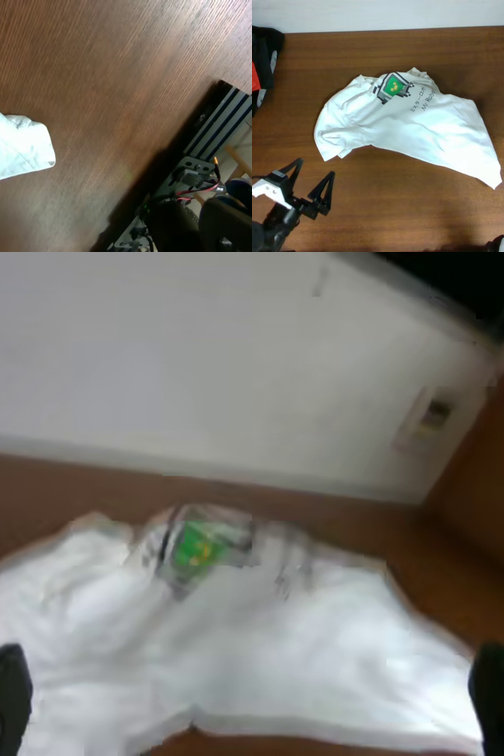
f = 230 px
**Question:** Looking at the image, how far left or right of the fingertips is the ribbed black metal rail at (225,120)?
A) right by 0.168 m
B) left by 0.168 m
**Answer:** A

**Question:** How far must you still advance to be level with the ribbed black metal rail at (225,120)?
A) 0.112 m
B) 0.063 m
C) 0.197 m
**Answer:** C

